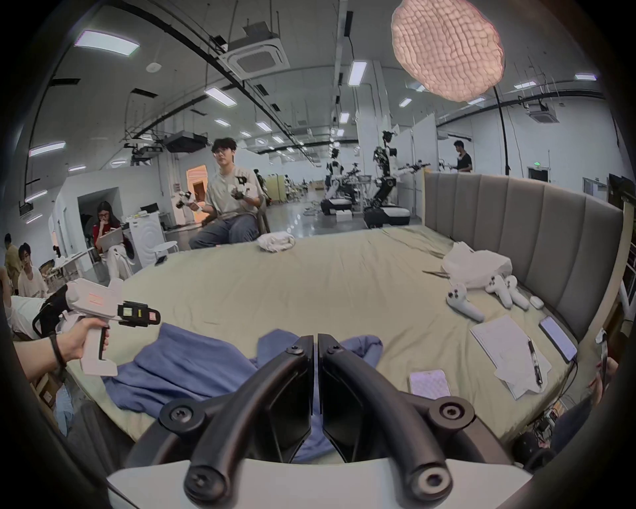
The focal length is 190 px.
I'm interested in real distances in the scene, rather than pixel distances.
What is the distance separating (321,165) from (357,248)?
6543 mm

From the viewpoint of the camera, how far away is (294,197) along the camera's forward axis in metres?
6.404

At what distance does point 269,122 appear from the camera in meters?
6.077

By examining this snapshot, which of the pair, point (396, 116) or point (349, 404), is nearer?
point (349, 404)

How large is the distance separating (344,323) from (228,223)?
1416 millimetres

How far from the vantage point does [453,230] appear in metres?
0.775

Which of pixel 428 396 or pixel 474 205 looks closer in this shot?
pixel 428 396

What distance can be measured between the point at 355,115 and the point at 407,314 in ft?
21.574

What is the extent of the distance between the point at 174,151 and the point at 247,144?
3.010 m

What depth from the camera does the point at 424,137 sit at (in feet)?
7.379

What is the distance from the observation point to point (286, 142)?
21.623 ft

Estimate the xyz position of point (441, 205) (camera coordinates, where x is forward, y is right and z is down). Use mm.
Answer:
(855, 665, -264)

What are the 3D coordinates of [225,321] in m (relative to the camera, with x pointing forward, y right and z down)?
(0.452, -0.253, 0.182)

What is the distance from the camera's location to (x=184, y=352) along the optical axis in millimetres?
339

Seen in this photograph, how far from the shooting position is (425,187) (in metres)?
0.997

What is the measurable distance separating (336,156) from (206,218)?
3.284 meters

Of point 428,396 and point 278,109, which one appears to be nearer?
point 428,396

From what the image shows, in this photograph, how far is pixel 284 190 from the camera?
6.368 m

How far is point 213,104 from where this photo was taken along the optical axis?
4.476 metres

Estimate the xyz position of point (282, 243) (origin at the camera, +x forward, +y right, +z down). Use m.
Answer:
(0.974, -0.187, -0.061)

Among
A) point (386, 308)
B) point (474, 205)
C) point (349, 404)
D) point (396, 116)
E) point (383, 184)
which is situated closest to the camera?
point (349, 404)

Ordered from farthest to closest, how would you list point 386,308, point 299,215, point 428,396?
point 299,215, point 386,308, point 428,396

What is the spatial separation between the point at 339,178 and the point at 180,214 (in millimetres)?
6314
